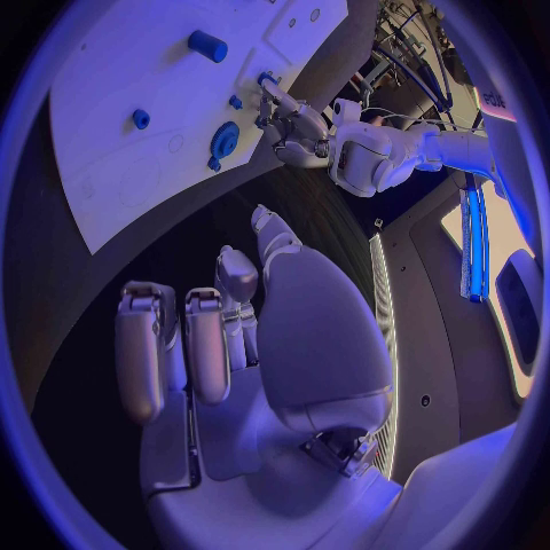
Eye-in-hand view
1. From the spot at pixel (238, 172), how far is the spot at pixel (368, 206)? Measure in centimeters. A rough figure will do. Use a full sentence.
The spot at pixel (368, 206) lies at a distance from the spot at pixel (238, 172) of about 249 centimeters.
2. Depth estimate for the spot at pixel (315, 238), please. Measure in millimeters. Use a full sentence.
The spot at pixel (315, 238) sits 1229 millimeters from the camera.
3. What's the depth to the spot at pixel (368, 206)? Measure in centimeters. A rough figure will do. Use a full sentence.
From where the picture was taken, the spot at pixel (368, 206) is about 212 centimeters away.
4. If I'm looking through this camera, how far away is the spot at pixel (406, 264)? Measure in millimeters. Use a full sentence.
The spot at pixel (406, 264) is at a depth of 1461 millimeters.
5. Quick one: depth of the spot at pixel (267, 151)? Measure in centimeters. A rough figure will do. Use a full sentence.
The distance between the lens and the spot at pixel (267, 151) is 44 centimeters.
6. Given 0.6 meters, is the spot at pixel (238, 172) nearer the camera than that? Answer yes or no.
yes
